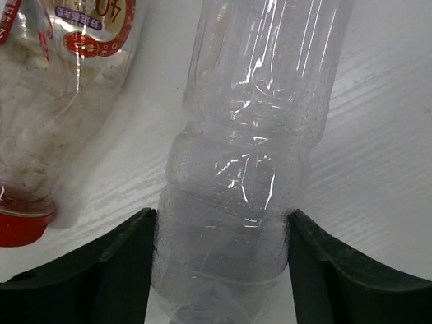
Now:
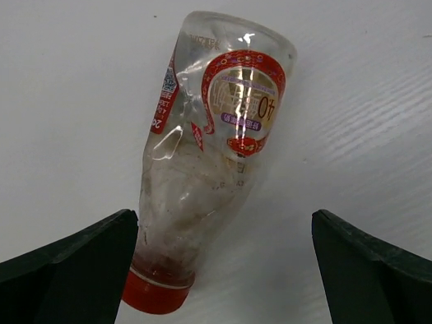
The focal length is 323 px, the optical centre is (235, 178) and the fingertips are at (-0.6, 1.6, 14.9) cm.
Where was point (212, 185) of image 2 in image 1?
[56, 96]
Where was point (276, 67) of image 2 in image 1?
out of view
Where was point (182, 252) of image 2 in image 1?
[23, 173]
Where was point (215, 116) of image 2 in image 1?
[50, 12]
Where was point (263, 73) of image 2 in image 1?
out of view
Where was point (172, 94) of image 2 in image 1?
out of view
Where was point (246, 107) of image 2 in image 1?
out of view
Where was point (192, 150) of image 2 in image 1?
[40, 63]
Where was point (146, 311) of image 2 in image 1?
out of view
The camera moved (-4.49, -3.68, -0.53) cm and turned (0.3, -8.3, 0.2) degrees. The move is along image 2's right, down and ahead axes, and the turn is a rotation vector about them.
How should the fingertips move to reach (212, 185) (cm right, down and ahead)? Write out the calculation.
Same point in image 1: (56, 96)
Lens distortion: small
With the camera's turn undone = (56, 96) rotated by (-0.3, 8.3, -0.2) degrees = (113, 104)
Parallax in x = 113 - 212 = -99 px
Pixels from centre = 113 - 235 = -122 px
Depth = (focal length · move right - pixels from centre · move ahead) / parallax = (323 · (-4.49) - (-122) · (-0.53)) / (-99) = (-1450.27 - 64.66) / (-99) = -1514.93 / (-99) = 15.3 cm
Right of the camera = (x - centre x) · depth / focal length = (212 - 235) · 15.3 / 323 = -1.1 cm
Down from the camera = (y - centre y) · depth / focal length = (185 - 178) · 15.3 / 323 = 0.3 cm
From the fingertips = (right, down, depth) - fingertips = (-1.1, 0.3, 15.3) - (-0.6, 1.6, 14.9) = (-0.5, -1.3, 0.4) cm
Is that point where the fingertips would close? maybe
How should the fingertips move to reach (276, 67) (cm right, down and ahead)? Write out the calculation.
Same point in image 1: out of view, so can't triangulate
Depth by eye ≈ 13.2 cm
Right of the camera = (x - centre x) · depth / focal length = (276 - 235) · 13.2 / 323 = 1.7 cm
Down from the camera = (y - centre y) · depth / focal length = (67 - 178) · 13.2 / 323 = -4.5 cm
From the fingertips = (right, down, depth) - fingertips = (1.7, -4.5, 13.2) - (-0.6, 1.6, 14.9) = (2.3, -6.1, -1.7) cm
Is that point where the fingertips would close? no
